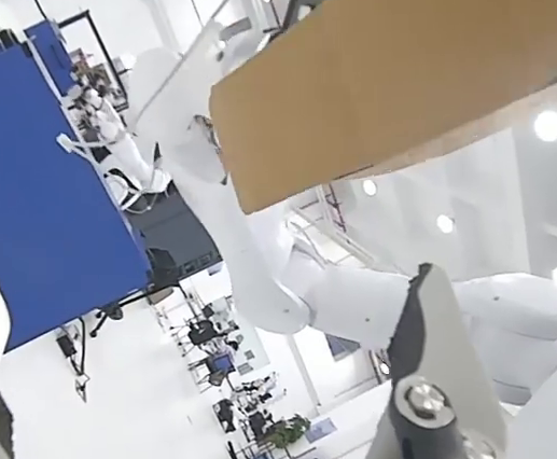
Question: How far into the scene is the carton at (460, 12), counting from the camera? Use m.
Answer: 0.21 m.

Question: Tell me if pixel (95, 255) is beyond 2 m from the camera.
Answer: No.

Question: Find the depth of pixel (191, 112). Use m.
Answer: 0.38 m.

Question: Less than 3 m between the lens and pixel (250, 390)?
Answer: No.

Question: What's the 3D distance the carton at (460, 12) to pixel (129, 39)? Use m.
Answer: 7.92 m.

